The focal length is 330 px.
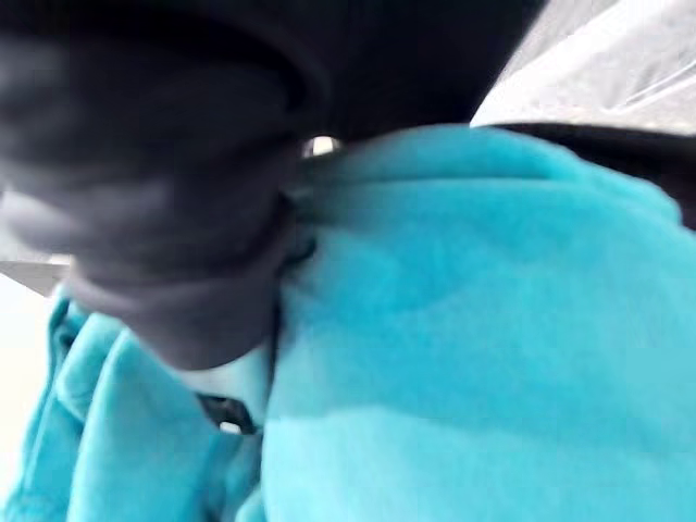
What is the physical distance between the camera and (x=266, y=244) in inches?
2.37

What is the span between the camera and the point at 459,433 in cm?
6.6

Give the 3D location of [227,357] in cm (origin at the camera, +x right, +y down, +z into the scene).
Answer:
(-2.2, 1.6, 6.6)

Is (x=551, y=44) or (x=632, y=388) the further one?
(x=551, y=44)

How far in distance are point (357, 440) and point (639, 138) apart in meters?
0.147

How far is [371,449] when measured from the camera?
0.215 ft

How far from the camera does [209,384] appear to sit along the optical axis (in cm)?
6.8

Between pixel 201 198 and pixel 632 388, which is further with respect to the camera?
pixel 632 388

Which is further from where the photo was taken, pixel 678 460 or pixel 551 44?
pixel 551 44

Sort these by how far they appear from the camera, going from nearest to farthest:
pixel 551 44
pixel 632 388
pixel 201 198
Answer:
pixel 201 198 < pixel 632 388 < pixel 551 44

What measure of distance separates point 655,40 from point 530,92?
5.9 cm

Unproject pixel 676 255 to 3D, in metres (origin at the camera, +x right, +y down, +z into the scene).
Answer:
(0.076, -0.005, 0.073)

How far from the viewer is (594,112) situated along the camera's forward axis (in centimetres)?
18.7

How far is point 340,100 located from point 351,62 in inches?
0.42

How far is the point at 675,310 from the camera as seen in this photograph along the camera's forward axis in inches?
2.75

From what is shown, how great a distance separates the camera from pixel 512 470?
0.063m

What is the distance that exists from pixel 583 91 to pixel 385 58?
187 millimetres

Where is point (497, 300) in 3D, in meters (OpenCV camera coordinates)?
(0.037, 0.006, 0.076)

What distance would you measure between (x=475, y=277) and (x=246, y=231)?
0.177 feet

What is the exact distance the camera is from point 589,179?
82mm

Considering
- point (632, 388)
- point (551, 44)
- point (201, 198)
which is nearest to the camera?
point (201, 198)

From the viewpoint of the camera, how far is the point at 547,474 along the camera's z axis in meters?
0.063
